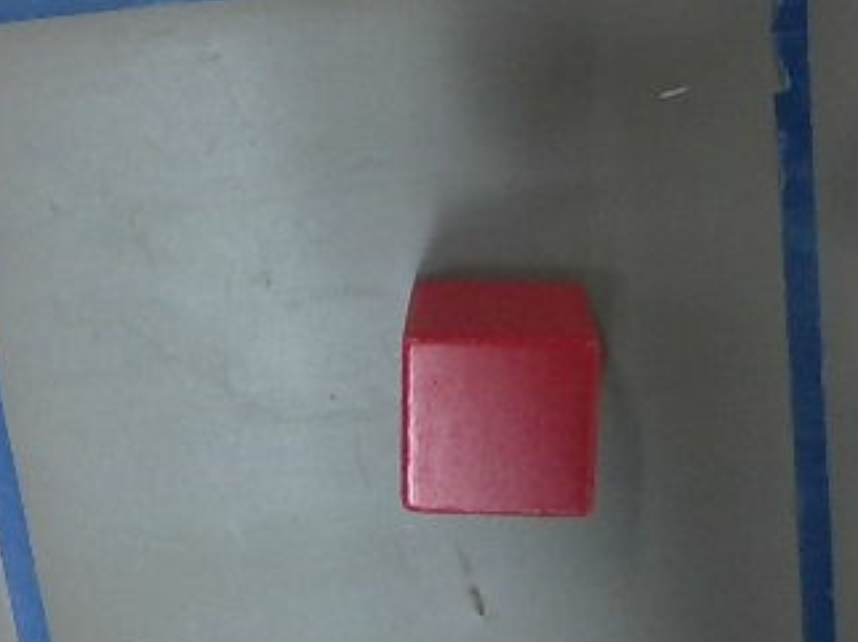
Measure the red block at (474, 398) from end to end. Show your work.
True size ≈ 4.8 cm
Edges: (403, 398), (598, 398)
Size in the image = 598 − 403 = 195 px
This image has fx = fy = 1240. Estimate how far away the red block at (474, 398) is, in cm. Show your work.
Distance from the camera = focal length × true size / size in the image = 1240 × 4.8 / 195 = 30.5 cm
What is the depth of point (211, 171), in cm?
34.5
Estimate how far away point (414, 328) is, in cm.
31.4
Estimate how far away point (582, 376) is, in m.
0.30
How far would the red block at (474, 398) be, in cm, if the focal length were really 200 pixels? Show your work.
Distance from the camera = focal length × true size / size in the image = 200 × 4.8 / 195 = 4.9 cm
